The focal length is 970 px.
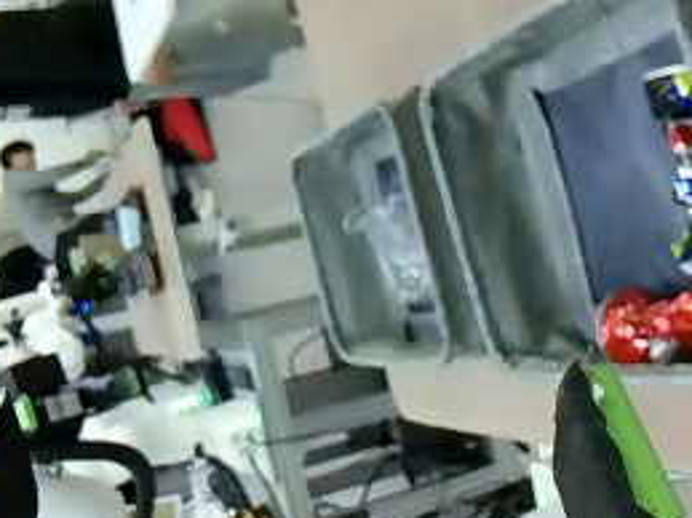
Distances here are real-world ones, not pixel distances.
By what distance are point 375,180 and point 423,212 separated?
273mm

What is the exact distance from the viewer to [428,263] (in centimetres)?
74.7

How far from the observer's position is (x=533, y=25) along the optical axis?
57.7 centimetres

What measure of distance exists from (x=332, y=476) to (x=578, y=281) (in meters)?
2.13

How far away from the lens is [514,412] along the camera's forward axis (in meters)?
0.86

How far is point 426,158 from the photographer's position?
0.75 m

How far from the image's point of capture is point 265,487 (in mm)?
2475

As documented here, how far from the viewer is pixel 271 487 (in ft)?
8.07

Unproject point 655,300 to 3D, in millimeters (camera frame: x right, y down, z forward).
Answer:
(187, 28, 573)

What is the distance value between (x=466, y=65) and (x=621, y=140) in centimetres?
11.7

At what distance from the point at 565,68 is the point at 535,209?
4.44 inches

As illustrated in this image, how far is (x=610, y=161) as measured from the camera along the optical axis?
637mm

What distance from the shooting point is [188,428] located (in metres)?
2.40

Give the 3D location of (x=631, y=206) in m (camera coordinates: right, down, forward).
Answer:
(0.189, -0.031, 0.628)

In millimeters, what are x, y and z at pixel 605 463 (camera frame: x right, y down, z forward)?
(34, 27, 123)

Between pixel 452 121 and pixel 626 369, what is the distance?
23.1cm

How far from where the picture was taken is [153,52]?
2.01 m
